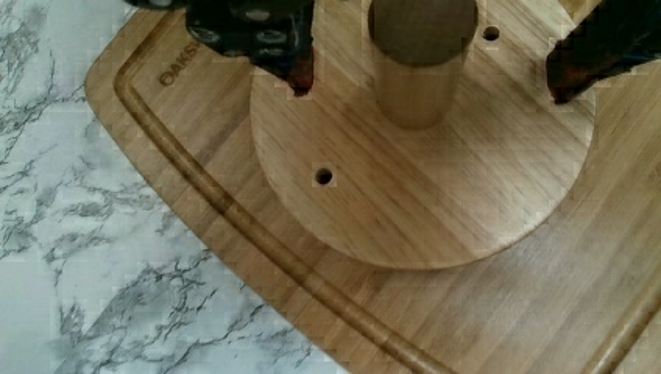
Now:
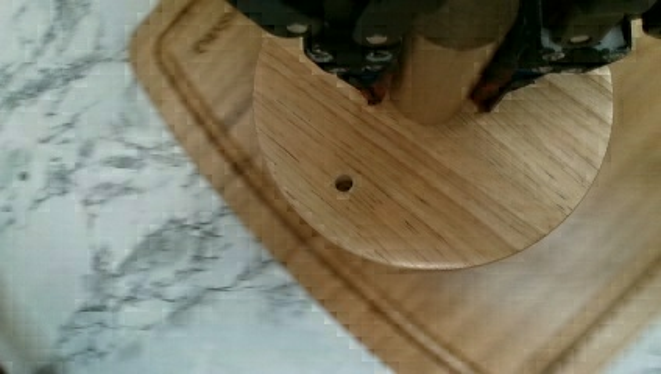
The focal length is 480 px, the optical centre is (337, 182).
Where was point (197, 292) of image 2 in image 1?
[183, 348]
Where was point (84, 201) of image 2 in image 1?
[47, 256]
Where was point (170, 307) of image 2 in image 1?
[153, 368]
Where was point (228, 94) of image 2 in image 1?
[200, 126]
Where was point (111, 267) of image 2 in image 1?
[83, 328]
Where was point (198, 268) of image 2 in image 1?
[182, 322]
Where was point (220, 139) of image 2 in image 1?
[194, 176]
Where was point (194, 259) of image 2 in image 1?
[176, 311]
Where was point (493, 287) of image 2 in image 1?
[509, 313]
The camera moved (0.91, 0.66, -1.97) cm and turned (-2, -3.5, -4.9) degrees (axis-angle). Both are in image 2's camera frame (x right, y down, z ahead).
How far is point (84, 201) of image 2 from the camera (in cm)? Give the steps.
Same point in image 1: (47, 256)
Lens distortion: small
With the camera's turn undone = (47, 256) rotated by (2, 3.5, 4.9) degrees = (82, 214)
Parallax in y = 214 - 201 = 13 px
Pixels from centre = 214 - 182 = 32 px
Depth = (focal length * move down - pixels from centre * move ahead) / parallax = (480 * 0.66 - 32 * (-1.97)) / 13 = (316.8 - (-63.04)) / 13 = 379.84 / 13 = 29.2 cm
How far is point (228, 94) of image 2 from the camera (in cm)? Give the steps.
Same point in image 1: (200, 126)
Lens distortion: small
With the camera's turn undone = (200, 126) rotated by (2, 3.5, 4.9) degrees = (236, 100)
Parallax in x = 236 - 228 = 8 px, too small to triangulate
Estimated depth ≈ 25.6 cm
